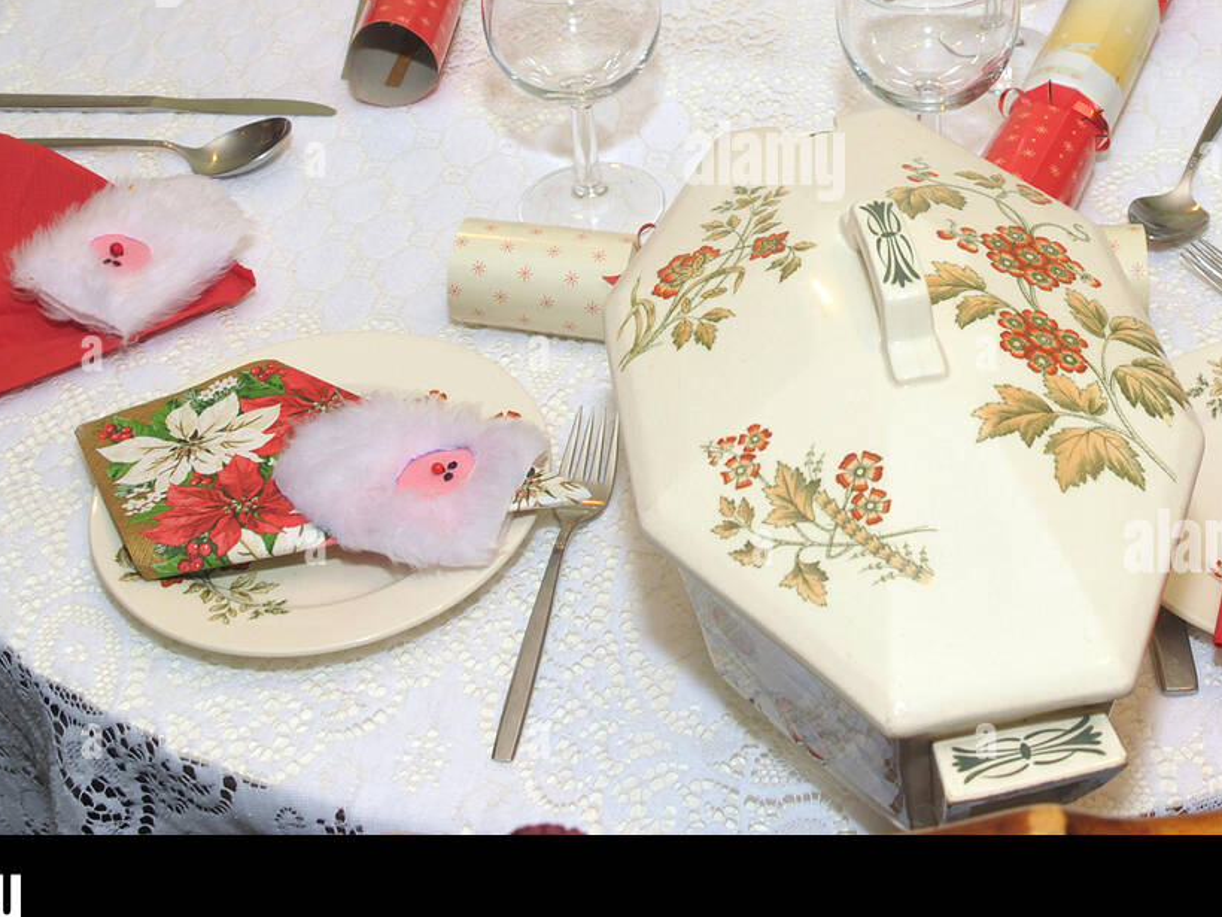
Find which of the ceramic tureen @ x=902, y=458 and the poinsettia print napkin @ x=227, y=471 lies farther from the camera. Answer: the poinsettia print napkin
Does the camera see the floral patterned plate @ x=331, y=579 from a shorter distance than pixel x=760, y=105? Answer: yes
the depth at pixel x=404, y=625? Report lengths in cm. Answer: 84.0 cm
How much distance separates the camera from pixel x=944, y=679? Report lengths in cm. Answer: 71.0 cm
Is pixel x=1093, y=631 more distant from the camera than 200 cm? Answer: no
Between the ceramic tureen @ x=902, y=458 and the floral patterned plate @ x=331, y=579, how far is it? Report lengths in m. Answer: 0.251 m
